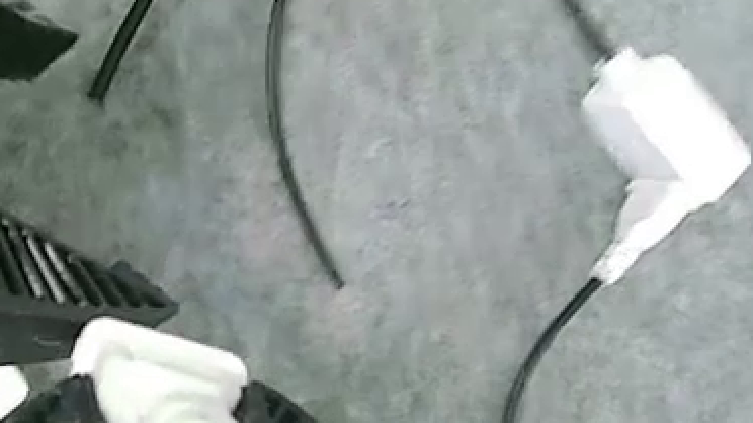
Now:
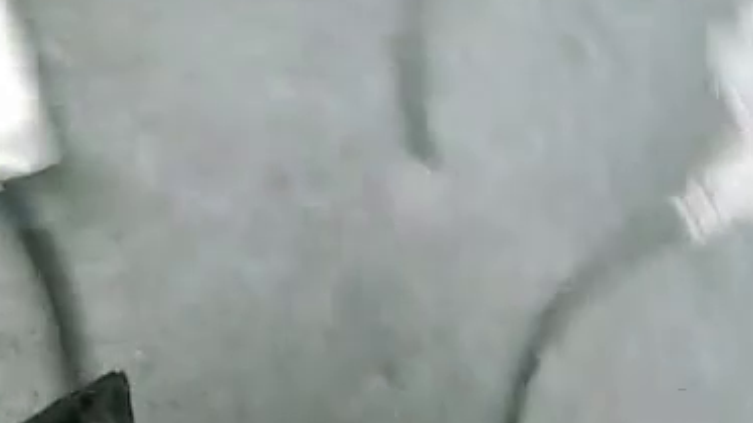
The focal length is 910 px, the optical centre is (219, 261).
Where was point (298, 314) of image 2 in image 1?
out of view
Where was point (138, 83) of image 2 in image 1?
hidden
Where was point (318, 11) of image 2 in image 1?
[201, 177]
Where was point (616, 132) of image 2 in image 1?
[512, 212]
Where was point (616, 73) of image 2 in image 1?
[495, 160]
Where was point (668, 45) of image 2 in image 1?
[537, 122]
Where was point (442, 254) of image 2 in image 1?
[379, 364]
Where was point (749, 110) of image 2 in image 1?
[630, 161]
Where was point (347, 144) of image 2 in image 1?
[260, 287]
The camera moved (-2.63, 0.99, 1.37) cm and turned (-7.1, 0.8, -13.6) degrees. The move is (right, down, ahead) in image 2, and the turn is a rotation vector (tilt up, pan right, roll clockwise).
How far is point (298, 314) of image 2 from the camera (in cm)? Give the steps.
Match in image 1: out of view, so can't triangulate
Estimated depth ≈ 27.0 cm
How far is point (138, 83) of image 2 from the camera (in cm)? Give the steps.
Match in image 1: hidden, so can't triangulate
Estimated depth ≈ 24.1 cm
